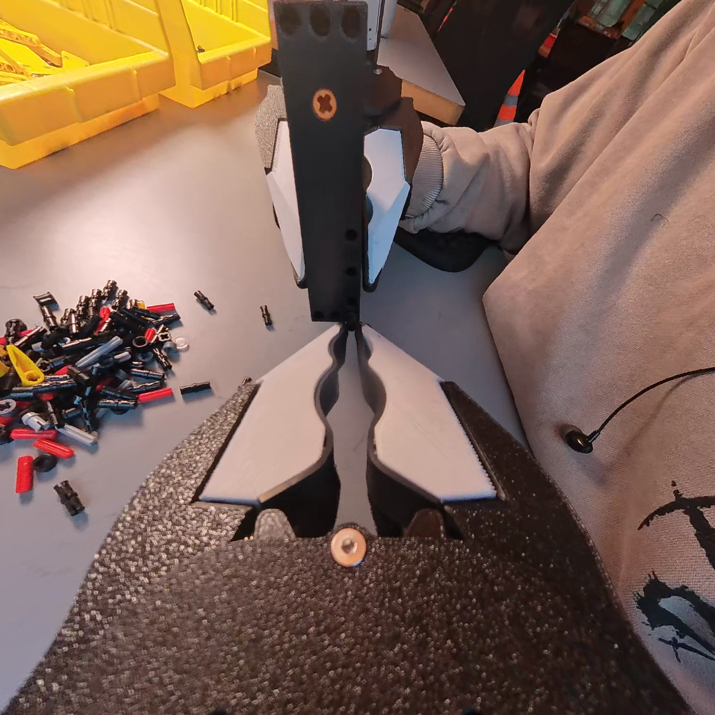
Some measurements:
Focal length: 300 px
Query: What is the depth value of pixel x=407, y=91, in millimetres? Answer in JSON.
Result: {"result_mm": 522}
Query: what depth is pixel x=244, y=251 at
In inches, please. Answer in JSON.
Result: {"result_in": 10.2}
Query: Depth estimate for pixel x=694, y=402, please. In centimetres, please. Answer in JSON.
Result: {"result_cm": 15.5}
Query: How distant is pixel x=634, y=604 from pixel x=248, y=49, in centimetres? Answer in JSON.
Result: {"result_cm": 65.3}
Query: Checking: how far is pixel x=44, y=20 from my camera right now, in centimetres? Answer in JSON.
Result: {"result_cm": 30.2}
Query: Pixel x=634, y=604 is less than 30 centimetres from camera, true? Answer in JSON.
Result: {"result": true}
